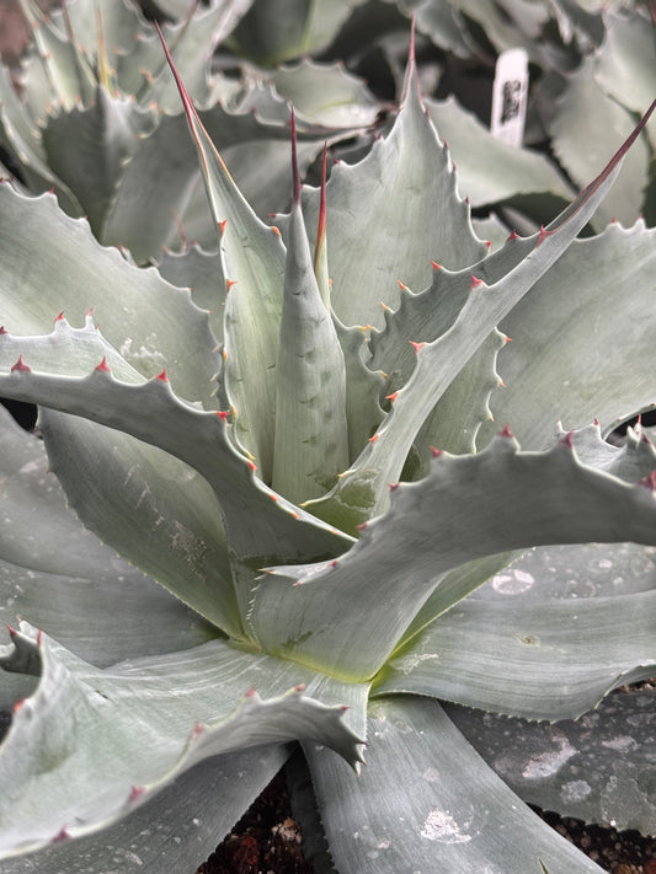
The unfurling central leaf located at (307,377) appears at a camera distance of 18.4 inches.
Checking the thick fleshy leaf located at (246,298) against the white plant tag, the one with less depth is the thick fleshy leaf.
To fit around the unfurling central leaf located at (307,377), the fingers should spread 0.9 inches.
